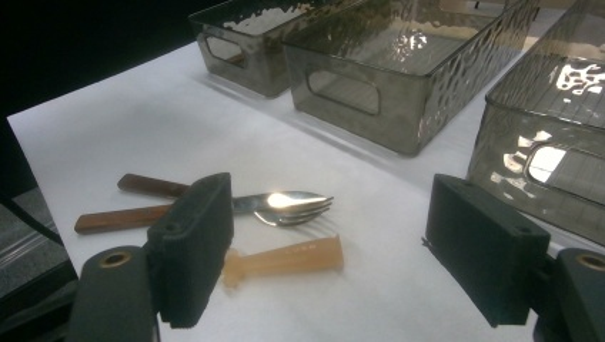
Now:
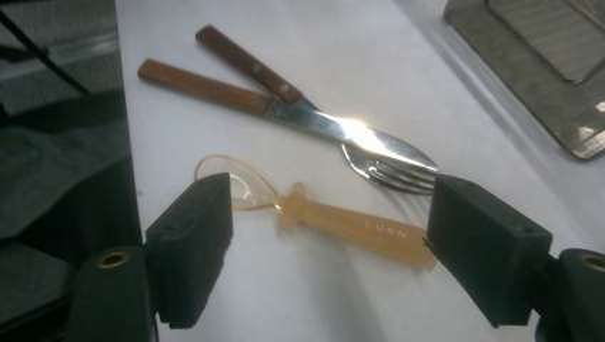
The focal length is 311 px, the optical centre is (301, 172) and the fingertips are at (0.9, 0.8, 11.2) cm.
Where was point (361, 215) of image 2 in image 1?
[282, 248]
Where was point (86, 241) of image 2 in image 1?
out of view
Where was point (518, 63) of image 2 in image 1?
[348, 116]
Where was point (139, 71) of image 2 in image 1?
[75, 227]
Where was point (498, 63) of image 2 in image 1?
[340, 121]
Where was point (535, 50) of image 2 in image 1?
[351, 105]
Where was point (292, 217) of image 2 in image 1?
[234, 274]
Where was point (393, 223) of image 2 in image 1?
[304, 243]
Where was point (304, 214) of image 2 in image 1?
[242, 267]
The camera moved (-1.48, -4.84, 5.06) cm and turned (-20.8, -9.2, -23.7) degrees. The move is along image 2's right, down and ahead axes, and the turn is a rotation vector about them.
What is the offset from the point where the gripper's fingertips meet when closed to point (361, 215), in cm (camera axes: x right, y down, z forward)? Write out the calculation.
Match in image 1: (282, 248)
Lens distortion: small
Corrected for the turn = (282, 248) rotated by (20.8, 9.2, 23.7) degrees = (326, 133)
Parallax in y = 133 - 215 = -82 px
Pixels from centre = 133 - 172 = -39 px
Depth = (focal length * move down - pixels from centre * move ahead) / parallax = (311 * (-4.84) - (-39) * 5.06) / (-82) = (-1505.24 - (-197.34)) / (-82) = -1307.9 / (-82) = 16.0 cm
Right of the camera = (x - centre x) * depth / focal length = (361 - 301) * 16.0 / 311 = 3.1 cm
Down from the camera = (y - centre y) * depth / focal length = (215 - 172) * 16.0 / 311 = 2.2 cm
From the fingertips = (right, down, depth) - fingertips = (3.1, 2.2, 16.0) - (0.9, 0.8, 11.2) = (2.2, 1.4, 4.8) cm
Would closing now pinch that exact spot? no
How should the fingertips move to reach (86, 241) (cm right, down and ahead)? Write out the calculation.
Match in image 1: out of view, so can't triangulate
Depth ≈ 22.9 cm
Right of the camera ≈ -16.0 cm
Down from the camera ≈ 5.2 cm
From the fingertips = (right, down, depth) - fingertips = (-16.0, 5.2, 22.9) - (0.9, 0.8, 11.2) = (-16.9, 4.4, 11.7) cm
Would closing now pinch that exact spot? no
